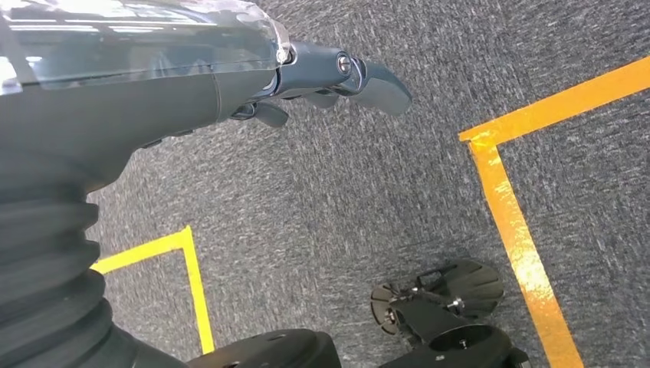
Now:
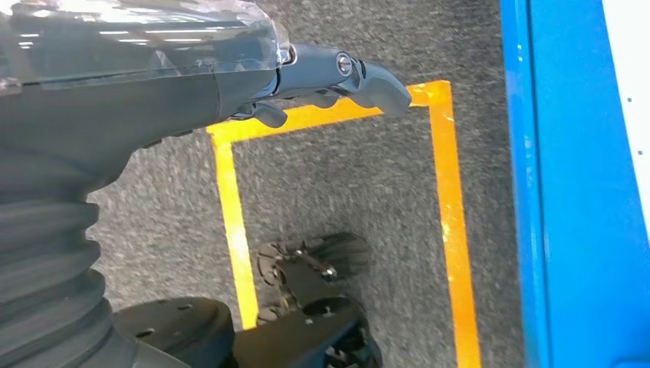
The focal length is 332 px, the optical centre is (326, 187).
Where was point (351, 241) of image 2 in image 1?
[475, 270]
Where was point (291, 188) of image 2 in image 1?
[393, 220]
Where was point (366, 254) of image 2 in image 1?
[497, 284]
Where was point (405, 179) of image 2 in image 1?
[526, 186]
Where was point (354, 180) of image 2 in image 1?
[463, 199]
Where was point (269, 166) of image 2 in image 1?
[366, 202]
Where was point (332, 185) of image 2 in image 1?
[438, 209]
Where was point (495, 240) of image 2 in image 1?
out of view
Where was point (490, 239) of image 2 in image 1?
out of view
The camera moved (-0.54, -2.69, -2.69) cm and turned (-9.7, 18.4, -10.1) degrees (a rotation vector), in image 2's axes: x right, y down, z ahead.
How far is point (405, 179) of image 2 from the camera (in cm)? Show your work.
Same point in image 1: (526, 186)
Lens distortion: small
Without the rotation = (526, 186) rotated by (9.7, -18.4, 10.1) degrees = (404, 155)
Disparity in y = 155 - 179 = -24 px
Pixels from centre = 155 - 187 = -32 px
Depth = (focal length * move down - pixels from centre * move ahead) / disparity = (332 * (-2.69) - (-32) * (-2.69)) / (-24) = (-893.08 - 86.08) / (-24) = -979.16 / (-24) = 40.8 cm
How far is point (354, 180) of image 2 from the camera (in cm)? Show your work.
Same point in image 1: (463, 199)
Lens distortion: small
Without the rotation = (463, 199) rotated by (9.7, -18.4, 10.1) degrees = (351, 157)
Disparity in y = 157 - 180 = -23 px
Pixels from centre = 157 - 187 = -30 px
Depth = (focal length * move down - pixels from centre * move ahead) / disparity = (332 * (-2.69) - (-30) * (-2.69)) / (-23) = (-893.08 - 80.7) / (-23) = -973.78 / (-23) = 42.3 cm
